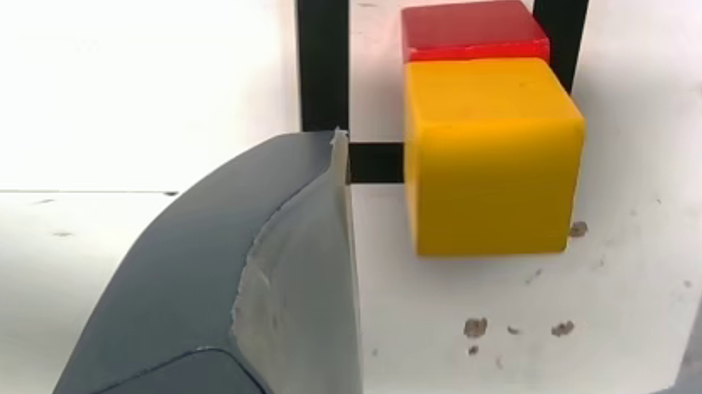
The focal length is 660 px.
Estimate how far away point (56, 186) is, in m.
0.26
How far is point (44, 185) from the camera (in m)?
0.26
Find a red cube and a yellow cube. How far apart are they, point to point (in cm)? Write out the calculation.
Red cube: pixel (474, 29), depth ≈ 19.7 cm
Yellow cube: pixel (491, 158), depth ≈ 16.0 cm
Offset across the image ≈ 4.1 cm
Depth offset = 19.7 − 16.0 = 3.7 cm
Straight-line distance = √(offset across the image² + depth offset²) = √(4.1² + 3.7²) = 5.5 cm
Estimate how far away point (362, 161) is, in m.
0.25
